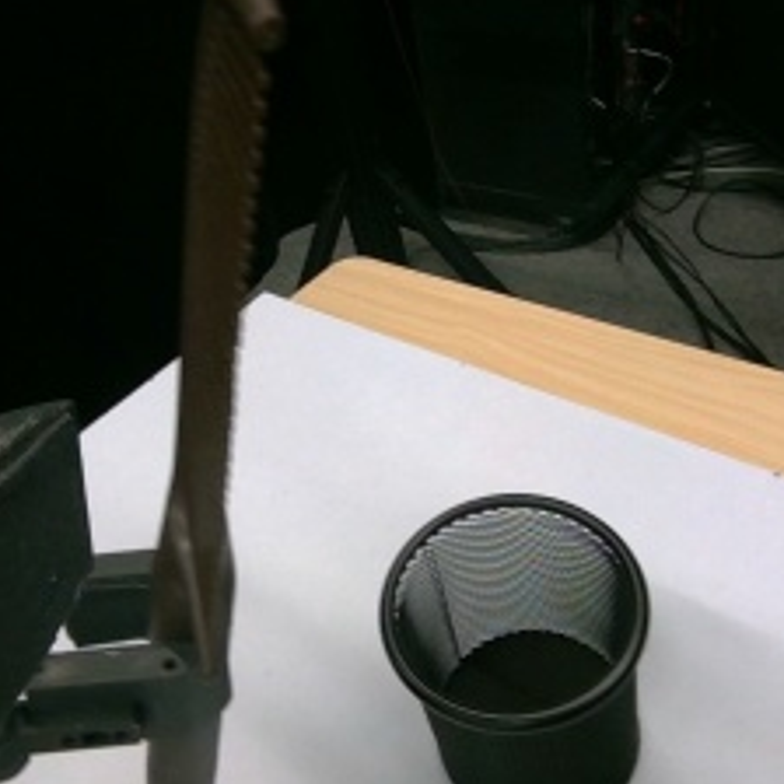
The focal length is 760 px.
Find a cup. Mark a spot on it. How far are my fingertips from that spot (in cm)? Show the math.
Where the fingertips would meet: pixel (447, 421), depth ≈ 11.2 cm
Cup: pixel (516, 614), depth ≈ 33.2 cm
Ahead = object depth - fingertip depth = 33.2 - 11.2 = 22.0 cm
Right of the fingertips ≈ 4.8 cm
Down from the fingertips ≈ 9.7 cm
Distance = sqrt(ahead^2 + right^2 + down^2) = sqrt(22.0^2 + 4.8^2 + 9.7^2) = 24.5 cm
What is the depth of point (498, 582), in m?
0.314
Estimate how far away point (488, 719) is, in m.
0.226
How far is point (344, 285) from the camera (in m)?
0.646
